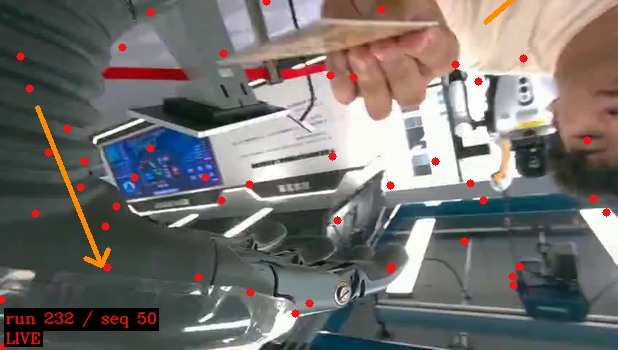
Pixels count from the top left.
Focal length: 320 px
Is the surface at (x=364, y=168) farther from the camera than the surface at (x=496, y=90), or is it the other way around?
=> The surface at (x=364, y=168).
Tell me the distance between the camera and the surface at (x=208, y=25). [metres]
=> 1.04 m.
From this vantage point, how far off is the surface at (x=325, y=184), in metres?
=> 4.95 m.
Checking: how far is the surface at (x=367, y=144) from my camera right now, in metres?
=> 4.71 m.
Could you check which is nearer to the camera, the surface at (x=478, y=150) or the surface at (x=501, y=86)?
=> The surface at (x=501, y=86).
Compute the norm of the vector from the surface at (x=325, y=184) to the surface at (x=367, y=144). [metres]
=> 0.90 m.
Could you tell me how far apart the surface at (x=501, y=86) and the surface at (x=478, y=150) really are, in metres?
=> 3.67 m.
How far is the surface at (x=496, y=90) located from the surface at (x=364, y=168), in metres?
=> 3.26 m.
